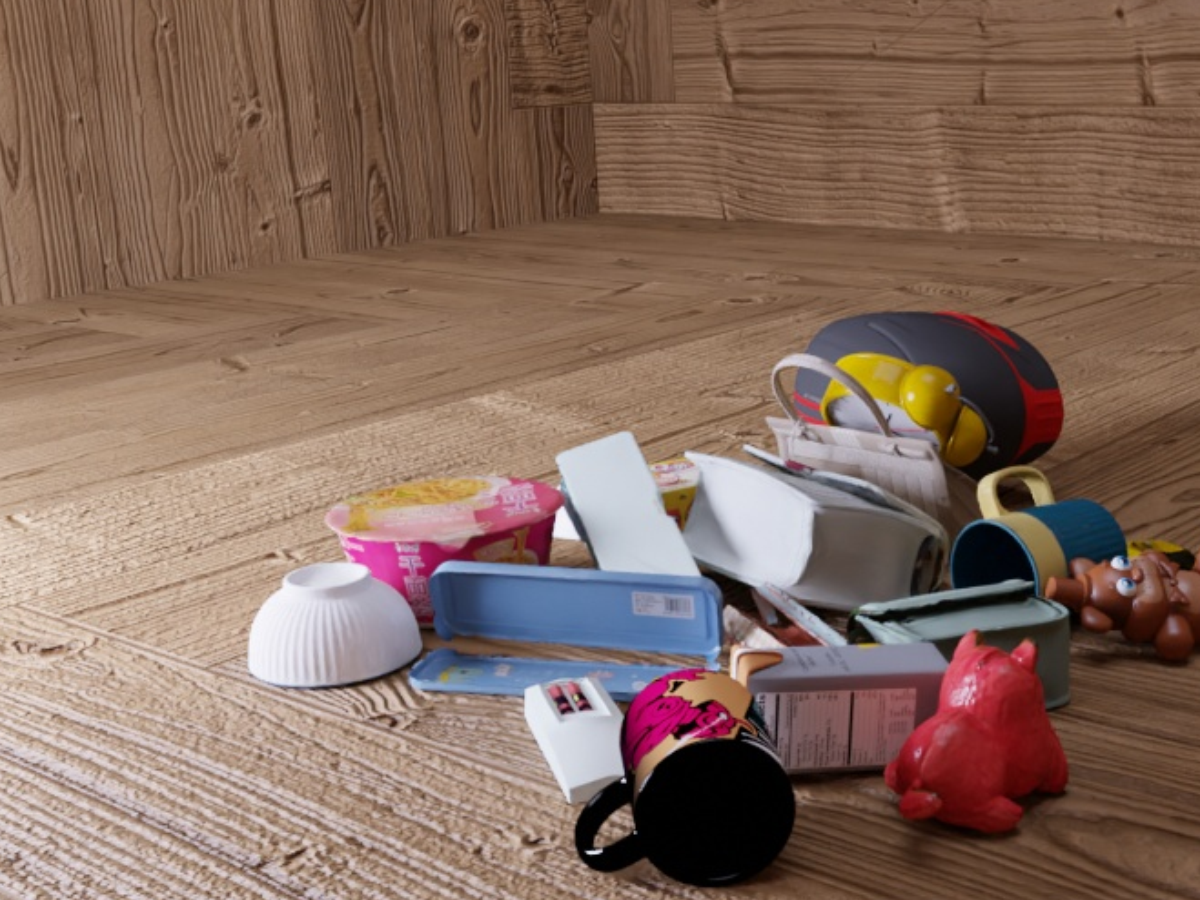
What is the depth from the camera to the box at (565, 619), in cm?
111.4
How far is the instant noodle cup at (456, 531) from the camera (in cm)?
127.7
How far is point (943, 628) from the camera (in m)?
1.041
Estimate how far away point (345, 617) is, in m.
1.136
